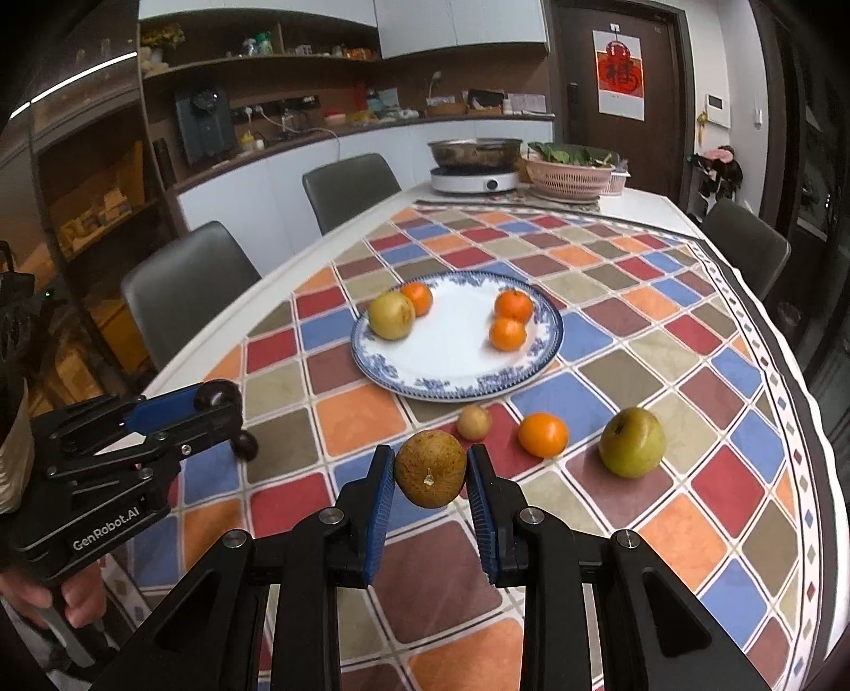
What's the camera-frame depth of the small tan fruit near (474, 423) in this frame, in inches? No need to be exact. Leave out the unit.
9
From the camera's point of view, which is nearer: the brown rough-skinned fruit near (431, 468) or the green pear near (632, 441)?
brown rough-skinned fruit
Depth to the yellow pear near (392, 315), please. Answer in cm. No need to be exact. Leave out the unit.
32
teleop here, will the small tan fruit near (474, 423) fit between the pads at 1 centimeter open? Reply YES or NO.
NO
